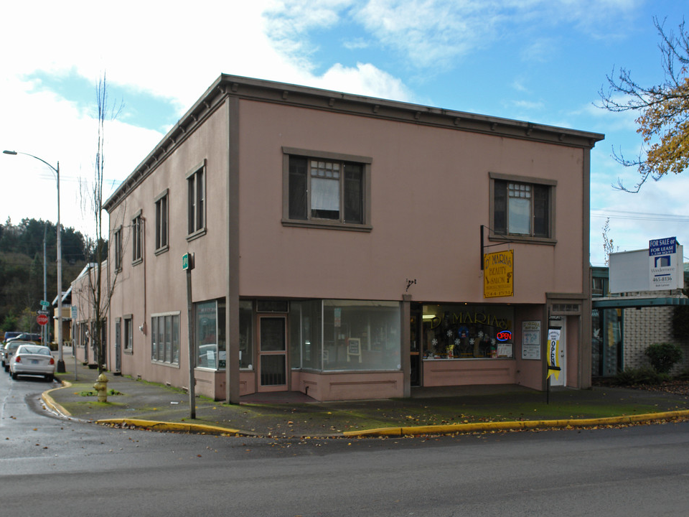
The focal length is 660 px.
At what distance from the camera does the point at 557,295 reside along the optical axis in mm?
19787

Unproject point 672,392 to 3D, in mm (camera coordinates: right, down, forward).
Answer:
(9824, 4004, 19892)

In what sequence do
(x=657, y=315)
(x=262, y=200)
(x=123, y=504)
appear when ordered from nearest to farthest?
(x=123, y=504) < (x=262, y=200) < (x=657, y=315)

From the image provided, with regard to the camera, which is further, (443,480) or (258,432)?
(258,432)

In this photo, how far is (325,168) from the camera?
17.1 metres

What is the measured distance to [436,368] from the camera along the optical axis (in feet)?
63.1

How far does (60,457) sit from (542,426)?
9.24 m

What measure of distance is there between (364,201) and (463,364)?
5.89 meters

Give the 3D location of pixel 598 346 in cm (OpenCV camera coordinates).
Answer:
(898, 310, 2345)

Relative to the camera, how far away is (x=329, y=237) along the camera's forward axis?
55.2ft

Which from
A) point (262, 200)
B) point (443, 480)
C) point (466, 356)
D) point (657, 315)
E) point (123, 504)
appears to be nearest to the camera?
point (123, 504)

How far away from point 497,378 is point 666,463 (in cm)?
1066

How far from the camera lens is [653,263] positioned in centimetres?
2088

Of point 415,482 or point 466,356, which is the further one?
point 466,356

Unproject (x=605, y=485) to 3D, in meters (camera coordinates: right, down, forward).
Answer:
(3.12, 2.70, 7.94)

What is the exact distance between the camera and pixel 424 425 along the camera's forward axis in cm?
1308

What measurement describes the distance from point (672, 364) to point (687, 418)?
9.11 meters

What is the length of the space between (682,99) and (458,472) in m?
13.9

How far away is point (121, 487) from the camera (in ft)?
25.5

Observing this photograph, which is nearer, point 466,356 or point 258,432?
point 258,432

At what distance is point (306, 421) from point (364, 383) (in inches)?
145

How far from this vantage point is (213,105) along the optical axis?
55.8 ft

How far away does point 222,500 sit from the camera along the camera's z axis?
713 centimetres
